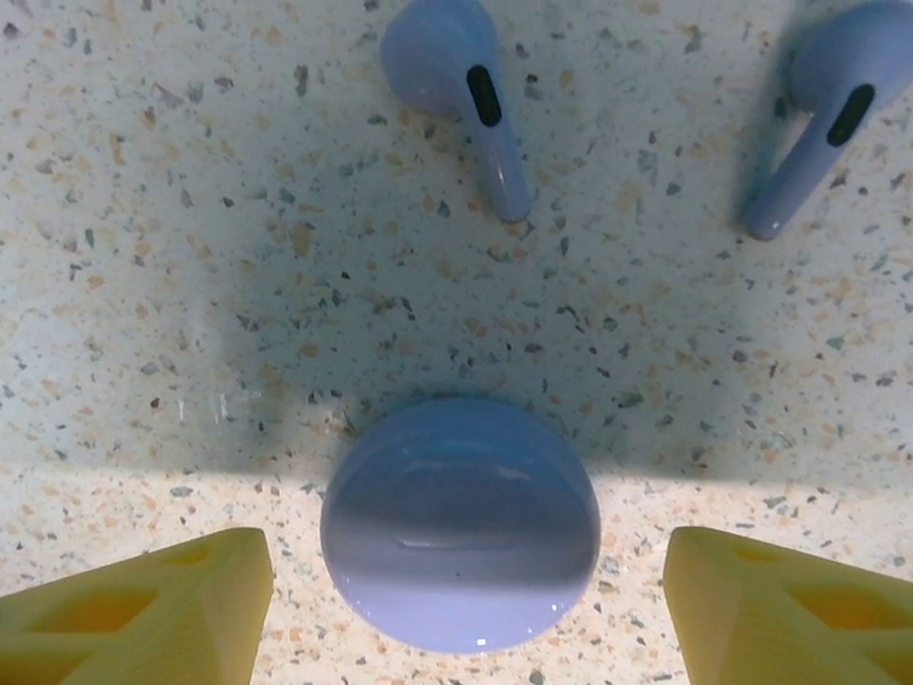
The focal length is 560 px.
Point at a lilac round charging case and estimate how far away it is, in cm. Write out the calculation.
Pixel: (461, 520)
Endpoints: (321, 525), (598, 525)
Span in pixels = 598 - 321 = 277 px
Physical span: about 4.7 cm
Distance = focal length * physical span / span in pixels = 560 * 4.7 / 277 = 9.5 cm
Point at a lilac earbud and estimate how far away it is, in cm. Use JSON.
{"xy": [853, 67], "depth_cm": 7.4}
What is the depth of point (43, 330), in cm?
10.1
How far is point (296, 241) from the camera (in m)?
0.094
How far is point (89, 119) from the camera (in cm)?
8.8
